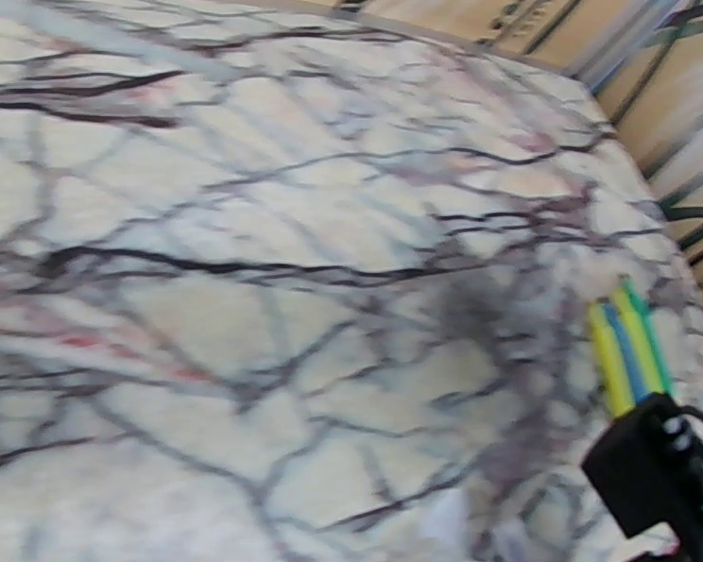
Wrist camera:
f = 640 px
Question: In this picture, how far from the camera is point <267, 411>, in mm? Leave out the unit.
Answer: 278

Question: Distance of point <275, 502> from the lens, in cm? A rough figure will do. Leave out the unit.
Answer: 26

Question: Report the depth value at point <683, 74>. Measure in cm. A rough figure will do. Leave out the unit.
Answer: 68

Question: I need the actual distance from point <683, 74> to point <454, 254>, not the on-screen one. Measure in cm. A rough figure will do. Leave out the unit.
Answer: 53

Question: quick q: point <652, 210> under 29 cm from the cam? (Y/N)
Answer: N

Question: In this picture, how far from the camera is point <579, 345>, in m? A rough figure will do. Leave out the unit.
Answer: 0.44

